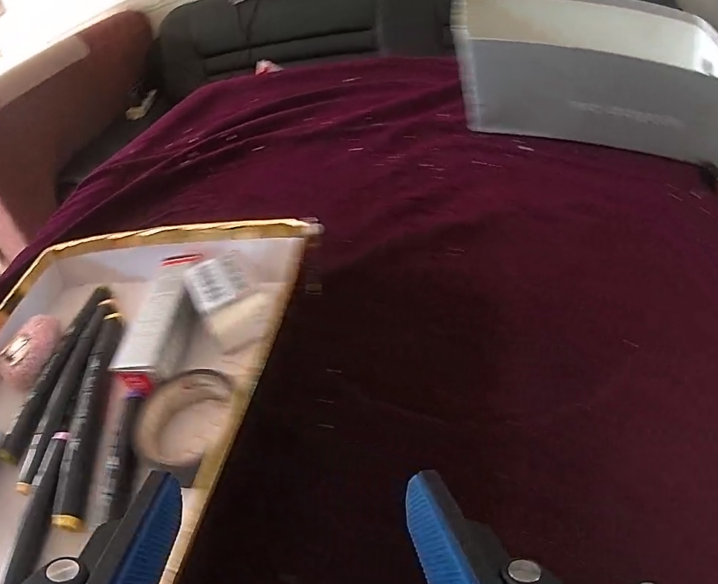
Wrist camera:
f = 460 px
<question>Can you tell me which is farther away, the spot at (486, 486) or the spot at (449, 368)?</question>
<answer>The spot at (449, 368)</answer>
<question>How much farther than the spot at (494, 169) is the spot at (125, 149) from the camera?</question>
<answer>16.7cm</answer>
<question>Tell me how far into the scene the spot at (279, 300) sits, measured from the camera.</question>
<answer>21.3cm</answer>
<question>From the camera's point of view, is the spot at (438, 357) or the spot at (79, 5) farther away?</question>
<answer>The spot at (79, 5)</answer>
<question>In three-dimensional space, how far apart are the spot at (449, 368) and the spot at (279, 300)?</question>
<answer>8.9cm</answer>
